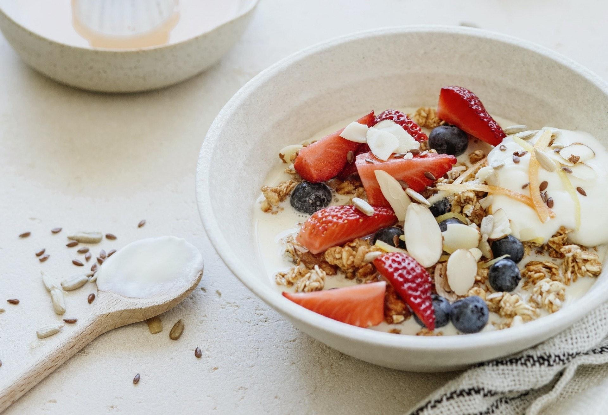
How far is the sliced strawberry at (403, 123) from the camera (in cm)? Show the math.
Edge pixels: (375, 117), (427, 139)
Actual span ≈ 2.2 cm
Span in the image = √((427 - 375)² + (139 - 117)²) = 56 px
Focal length ≈ 1400 px
Distance = focal length · actual span / span in the image = 1400 · 2.2 / 56 = 55.0 cm
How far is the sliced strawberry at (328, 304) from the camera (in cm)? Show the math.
Edge pixels: (282, 295), (385, 284)
Actual span ≈ 3.6 cm
Span in the image = √((385 - 282)² + (295 - 284)²) = 104 px
Distance = focal length · actual span / span in the image = 1400 · 3.6 / 104 = 48.5 cm
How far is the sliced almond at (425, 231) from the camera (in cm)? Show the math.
Edge pixels: (419, 204), (426, 268)
Actual span ≈ 2.3 cm
Span in the image = √((426 - 419)² + (268 - 204)²) = 64 px
Distance = focal length · actual span / span in the image = 1400 · 2.3 / 64 = 50.3 cm
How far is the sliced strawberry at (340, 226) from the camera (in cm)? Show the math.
Edge pixels: (298, 242), (389, 208)
Actual span ≈ 3.5 cm
Span in the image = √((389 - 298)² + (242 - 208)²) = 97 px
Distance = focal length · actual span / span in the image = 1400 · 3.5 / 97 = 50.5 cm
